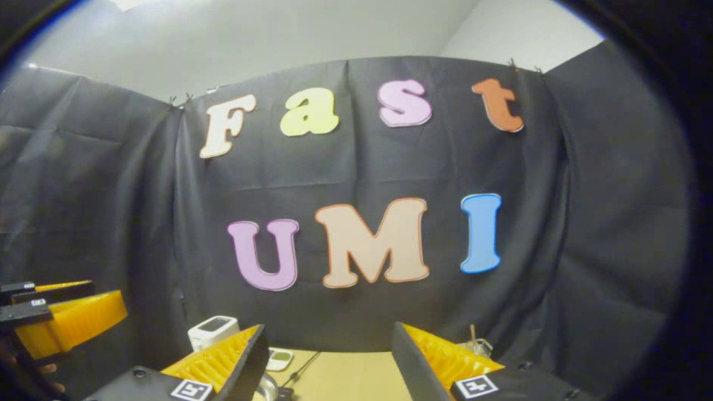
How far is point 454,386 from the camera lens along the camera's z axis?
6.0 cm

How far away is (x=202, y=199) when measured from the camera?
91.2 cm

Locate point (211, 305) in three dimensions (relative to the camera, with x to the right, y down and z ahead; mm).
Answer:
(-625, 508, 827)

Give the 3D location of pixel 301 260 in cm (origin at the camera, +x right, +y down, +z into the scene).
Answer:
(-19.6, 24.5, 83.4)

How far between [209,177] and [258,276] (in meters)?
0.543

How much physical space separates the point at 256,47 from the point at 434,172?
1.460 metres

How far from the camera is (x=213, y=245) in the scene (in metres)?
0.870

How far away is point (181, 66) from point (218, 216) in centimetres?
125.6

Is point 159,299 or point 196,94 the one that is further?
point 196,94

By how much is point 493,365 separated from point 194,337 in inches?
35.27

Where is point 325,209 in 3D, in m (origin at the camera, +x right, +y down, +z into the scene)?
(-0.111, 0.038, 0.860)

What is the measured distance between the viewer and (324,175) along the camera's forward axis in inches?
34.79

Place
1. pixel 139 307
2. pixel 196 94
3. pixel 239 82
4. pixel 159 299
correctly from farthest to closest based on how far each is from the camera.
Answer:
pixel 196 94 > pixel 239 82 > pixel 159 299 > pixel 139 307

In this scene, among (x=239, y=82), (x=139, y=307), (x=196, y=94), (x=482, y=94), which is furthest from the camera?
(x=196, y=94)

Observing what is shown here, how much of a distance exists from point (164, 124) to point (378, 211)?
1.204 m

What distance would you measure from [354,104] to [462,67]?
0.616m

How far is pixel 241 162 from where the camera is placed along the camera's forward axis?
3.026 ft

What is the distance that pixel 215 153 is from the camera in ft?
3.128

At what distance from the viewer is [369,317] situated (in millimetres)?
794

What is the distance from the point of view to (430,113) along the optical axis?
2.964 feet

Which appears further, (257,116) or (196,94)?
(196,94)

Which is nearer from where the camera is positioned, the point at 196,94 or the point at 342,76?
the point at 342,76

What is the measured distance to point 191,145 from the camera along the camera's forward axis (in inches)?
38.43
